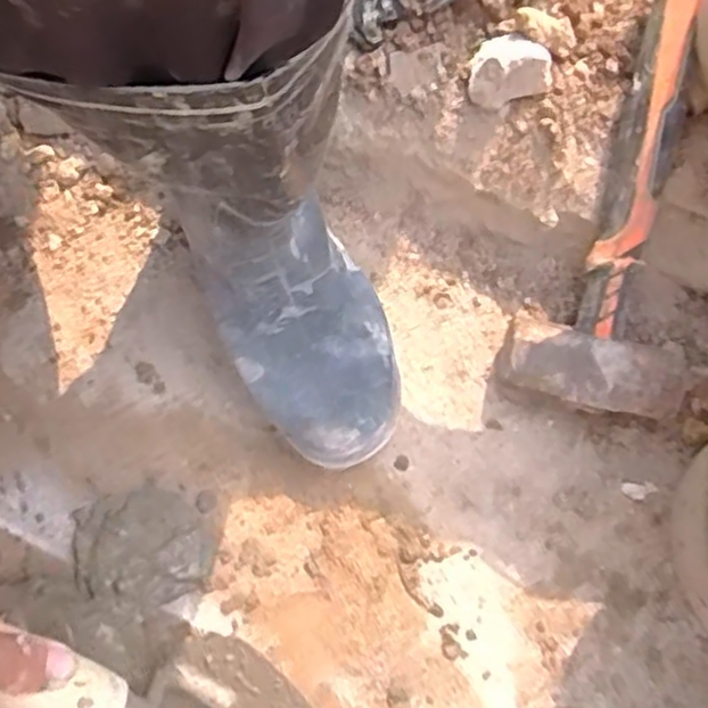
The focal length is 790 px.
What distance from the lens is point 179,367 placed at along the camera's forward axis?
0.549m

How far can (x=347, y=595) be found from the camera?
0.521 metres

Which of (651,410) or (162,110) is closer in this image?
(162,110)

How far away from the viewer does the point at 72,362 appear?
1.790 ft

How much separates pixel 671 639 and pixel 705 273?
0.228 m

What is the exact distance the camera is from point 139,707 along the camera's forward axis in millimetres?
425

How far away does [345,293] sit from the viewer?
1.777 feet

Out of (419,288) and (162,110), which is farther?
(419,288)

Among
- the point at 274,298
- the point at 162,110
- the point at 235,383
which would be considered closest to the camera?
the point at 162,110

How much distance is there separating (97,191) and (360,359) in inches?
9.13

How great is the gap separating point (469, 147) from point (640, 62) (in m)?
0.120

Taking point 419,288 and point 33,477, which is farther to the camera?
point 419,288

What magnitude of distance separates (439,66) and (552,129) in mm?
87

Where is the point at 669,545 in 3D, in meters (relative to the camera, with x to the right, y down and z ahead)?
(0.198, 0.116, 0.536)

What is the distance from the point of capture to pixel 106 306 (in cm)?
55.6

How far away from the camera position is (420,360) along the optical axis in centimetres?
57.3

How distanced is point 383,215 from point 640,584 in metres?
0.292

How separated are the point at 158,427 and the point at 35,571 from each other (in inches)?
4.40

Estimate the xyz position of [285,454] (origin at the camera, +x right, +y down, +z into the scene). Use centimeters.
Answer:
(-4.7, 6.3, 54.6)

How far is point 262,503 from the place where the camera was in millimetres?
534

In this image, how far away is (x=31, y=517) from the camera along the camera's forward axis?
1.703 feet

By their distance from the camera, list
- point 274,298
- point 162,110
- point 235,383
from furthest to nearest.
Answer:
point 235,383
point 274,298
point 162,110

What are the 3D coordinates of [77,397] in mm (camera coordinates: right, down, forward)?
(-188, 27, 539)
